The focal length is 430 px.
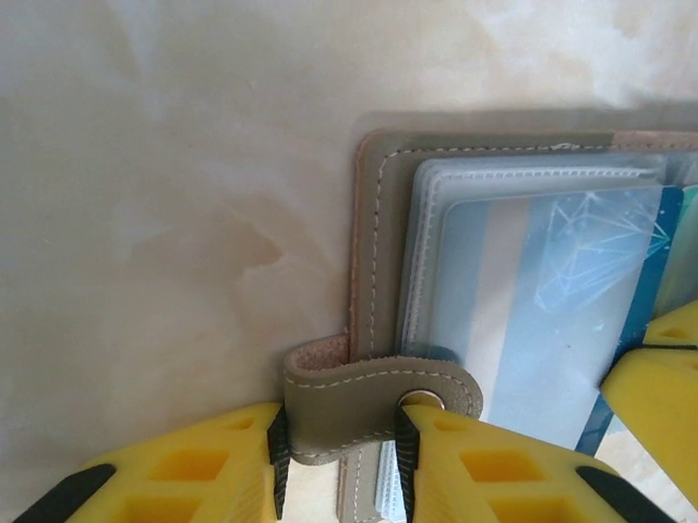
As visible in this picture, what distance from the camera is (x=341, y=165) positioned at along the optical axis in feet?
0.250

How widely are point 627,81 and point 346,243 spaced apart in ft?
0.252

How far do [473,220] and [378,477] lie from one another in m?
0.068

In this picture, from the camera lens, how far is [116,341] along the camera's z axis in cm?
7.1

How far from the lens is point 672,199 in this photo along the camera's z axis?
0.087 metres

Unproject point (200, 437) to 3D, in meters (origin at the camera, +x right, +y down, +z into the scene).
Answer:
(-0.024, 0.029, 0.073)

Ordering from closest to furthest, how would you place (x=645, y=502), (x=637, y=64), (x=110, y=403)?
(x=645, y=502) → (x=110, y=403) → (x=637, y=64)

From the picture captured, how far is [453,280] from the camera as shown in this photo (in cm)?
8.3

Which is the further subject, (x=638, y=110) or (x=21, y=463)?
(x=638, y=110)

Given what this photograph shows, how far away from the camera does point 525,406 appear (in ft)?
0.336

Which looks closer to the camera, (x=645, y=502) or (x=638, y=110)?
(x=645, y=502)

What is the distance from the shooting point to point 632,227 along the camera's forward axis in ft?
0.288

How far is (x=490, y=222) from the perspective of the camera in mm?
80

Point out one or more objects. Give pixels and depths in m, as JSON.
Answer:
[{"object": "grey-brown cover", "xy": [376, 251], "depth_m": 0.081}]

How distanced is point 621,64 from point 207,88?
0.090 metres

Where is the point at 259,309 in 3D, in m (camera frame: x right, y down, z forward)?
(-0.015, 0.008, 0.080)

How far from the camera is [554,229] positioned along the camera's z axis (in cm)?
8.4

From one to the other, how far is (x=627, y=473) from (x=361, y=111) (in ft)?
0.689
